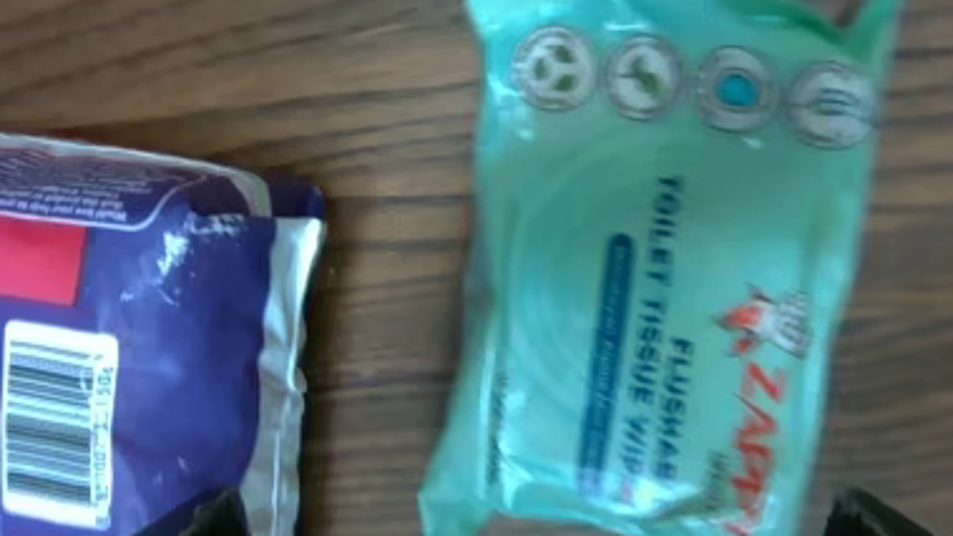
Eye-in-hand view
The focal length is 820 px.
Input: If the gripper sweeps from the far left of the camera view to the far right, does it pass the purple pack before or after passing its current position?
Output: before
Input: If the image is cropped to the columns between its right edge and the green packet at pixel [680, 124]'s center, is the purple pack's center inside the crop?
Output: no
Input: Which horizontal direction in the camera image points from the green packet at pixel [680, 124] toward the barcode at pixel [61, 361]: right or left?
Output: left
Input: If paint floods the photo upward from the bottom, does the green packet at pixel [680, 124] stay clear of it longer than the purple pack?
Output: yes
